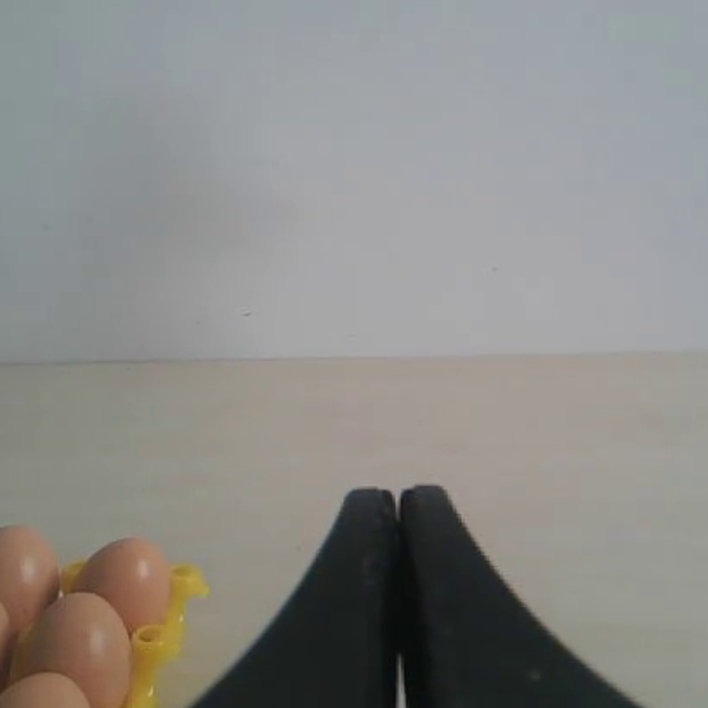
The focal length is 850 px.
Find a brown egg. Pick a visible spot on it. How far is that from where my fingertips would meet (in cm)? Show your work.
Where the fingertips would meet: pixel (395, 554), depth ≈ 12.0 cm
Brown egg: pixel (80, 641), depth ≈ 33.5 cm
Forward = object depth - fingertip depth = 33.5 - 12.0 = 21.5 cm
Right of the fingertips ≈ -12.0 cm
Down from the fingertips ≈ 9.4 cm
Total distance = √(forward² + right² + down²) = √(21.5² + (-12.0)² + 9.4²) = 26.4 cm
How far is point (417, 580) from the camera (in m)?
0.09
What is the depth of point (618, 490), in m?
0.55
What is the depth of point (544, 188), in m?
0.67
